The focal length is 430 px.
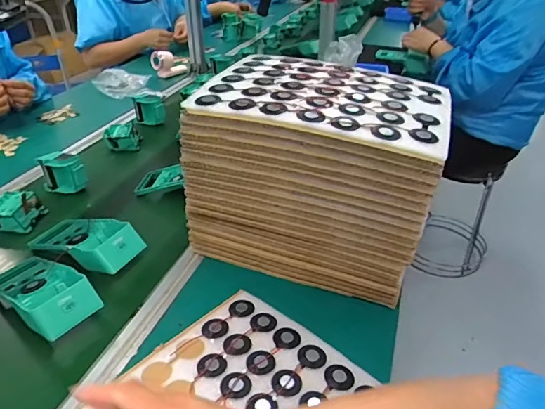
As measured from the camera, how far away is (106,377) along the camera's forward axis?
0.490m

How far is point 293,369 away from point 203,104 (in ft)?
1.104

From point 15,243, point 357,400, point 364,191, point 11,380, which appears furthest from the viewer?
point 15,243

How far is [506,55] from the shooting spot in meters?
0.984

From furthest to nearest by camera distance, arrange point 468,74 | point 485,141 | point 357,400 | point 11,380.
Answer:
point 485,141
point 468,74
point 11,380
point 357,400

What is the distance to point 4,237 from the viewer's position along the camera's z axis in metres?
0.724

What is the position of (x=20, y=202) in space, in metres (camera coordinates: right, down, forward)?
(-0.436, -0.003, 0.737)

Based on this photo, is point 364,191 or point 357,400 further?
point 364,191

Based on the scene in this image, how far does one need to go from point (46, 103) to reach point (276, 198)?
1.053m

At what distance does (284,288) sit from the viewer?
2.101ft

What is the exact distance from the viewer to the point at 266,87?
1.837 ft

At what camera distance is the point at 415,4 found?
130.6cm

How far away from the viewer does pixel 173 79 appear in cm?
140.6

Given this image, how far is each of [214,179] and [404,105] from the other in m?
0.263

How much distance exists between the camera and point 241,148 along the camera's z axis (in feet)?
1.745

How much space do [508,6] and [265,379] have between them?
106.1cm

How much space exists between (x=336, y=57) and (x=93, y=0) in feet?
3.348

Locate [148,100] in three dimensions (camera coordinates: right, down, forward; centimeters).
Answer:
(-31.8, -26.5, 109.2)

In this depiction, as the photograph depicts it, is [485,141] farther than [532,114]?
Yes

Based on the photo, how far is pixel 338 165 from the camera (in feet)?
1.634

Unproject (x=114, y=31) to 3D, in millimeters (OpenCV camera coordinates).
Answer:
(-598, -656, 1615)

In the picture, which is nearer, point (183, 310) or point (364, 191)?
point (364, 191)

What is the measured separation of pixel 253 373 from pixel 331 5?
100.6 cm
